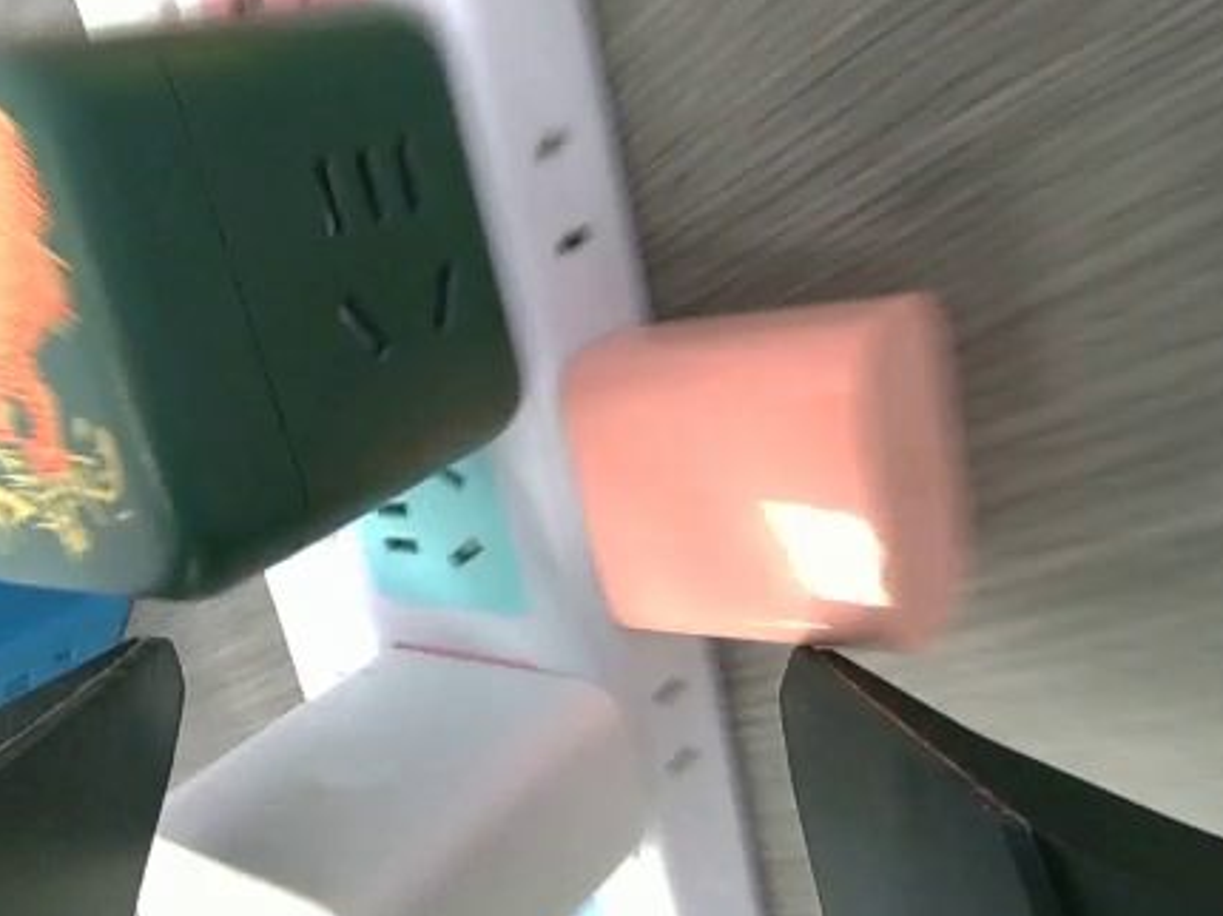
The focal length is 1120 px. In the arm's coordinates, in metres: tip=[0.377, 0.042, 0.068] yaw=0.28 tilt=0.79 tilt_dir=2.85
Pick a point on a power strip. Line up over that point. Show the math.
Power strip: pixel (470, 567)
Going straight down, the gripper lands at: (566, 605)
Error right in the image ≈ -0.018 m
Error up in the image ≈ 0.000 m
Image right, in the arm's axes = (cos(yaw), sin(yaw)) = (cos(0.28), sin(0.28)) = (0.961, 0.276)
Image up, in the arm's axes = (-sin(yaw), cos(yaw)) = (-0.276, 0.961)
Move = error right · image right + error up · image up = -0.018 · (0.961, 0.276) + 0.000 · (-0.276, 0.961) = (-0.017, -0.005) m
New position = tip + move = (0.377, 0.042) + (-0.017, -0.005) = (0.360, 0.037) m
Distance to move = √((-0.017)² + (-0.005)²) = 0.018 m
Lined up before moving (within 0.02 m)? 0.018 < 0.02, so yes
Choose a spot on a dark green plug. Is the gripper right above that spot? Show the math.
Dark green plug: pixel (172, 277)
Going straight down, the gripper lands at: (566, 605)
Error right in the image ≈ -0.011 m
Error up in the image ≈ 0.057 m
Image right, in the arm's axes = (cos(yaw), sin(yaw)) = (cos(0.28), sin(0.28)) = (0.961, 0.276)
Image up, in the arm's axes = (-sin(yaw), cos(yaw)) = (-0.276, 0.961)
Move = error right · image right + error up · image up = -0.011 · (0.961, 0.276) + 0.057 · (-0.276, 0.961) = (-0.026, 0.052) m
New position = tip + move = (0.377, 0.042) + (-0.026, 0.052) = (0.351, 0.094) m
Distance to move = √((-0.026)² + 0.052²) = 0.058 m
Lined up (within 0.02 m)? 0.058 ≥ 0.02, so no
